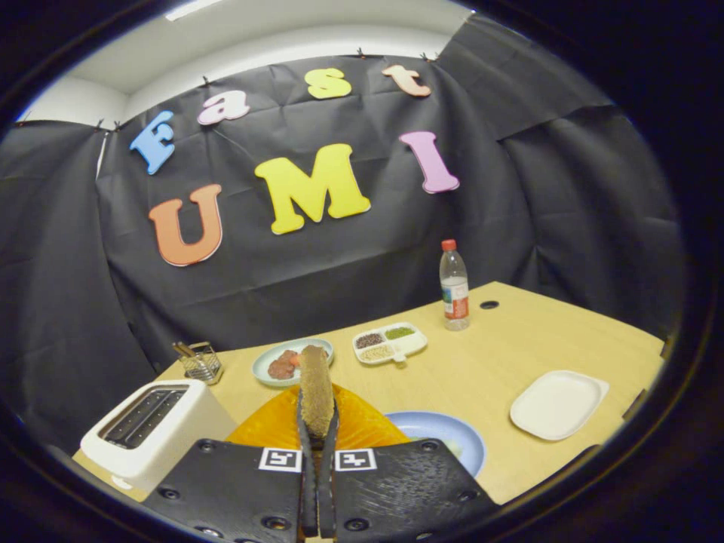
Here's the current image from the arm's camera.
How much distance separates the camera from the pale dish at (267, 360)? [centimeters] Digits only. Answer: 55.2
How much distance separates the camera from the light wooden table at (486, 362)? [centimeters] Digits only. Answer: 37.8
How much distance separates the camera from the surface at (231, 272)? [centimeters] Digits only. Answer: 75.3
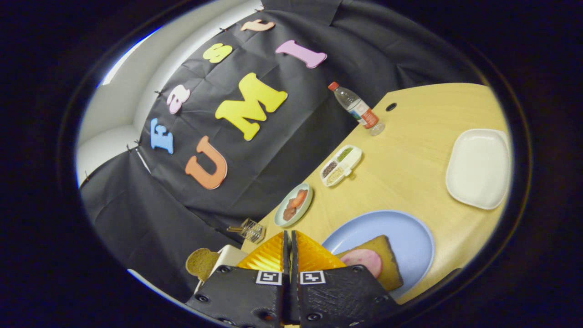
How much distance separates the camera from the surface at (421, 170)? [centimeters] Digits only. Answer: 20.7
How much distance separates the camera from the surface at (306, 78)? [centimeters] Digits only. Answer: 66.9
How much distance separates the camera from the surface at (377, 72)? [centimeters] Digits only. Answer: 60.9
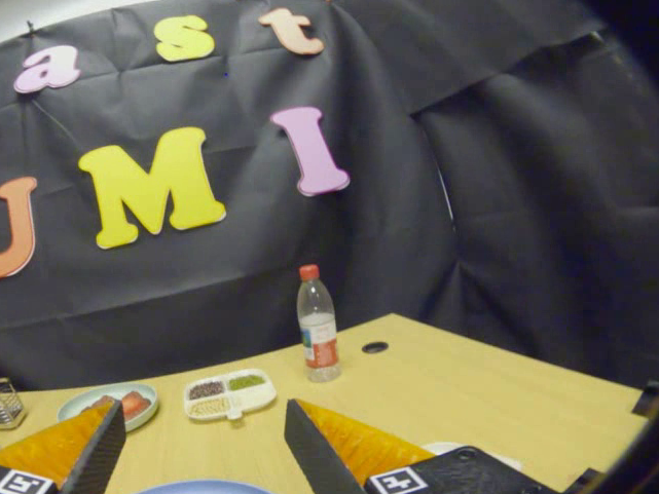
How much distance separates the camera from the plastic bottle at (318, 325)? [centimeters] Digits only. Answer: 53.5
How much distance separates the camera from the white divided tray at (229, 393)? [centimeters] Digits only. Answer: 50.9
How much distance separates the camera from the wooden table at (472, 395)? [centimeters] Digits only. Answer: 40.3
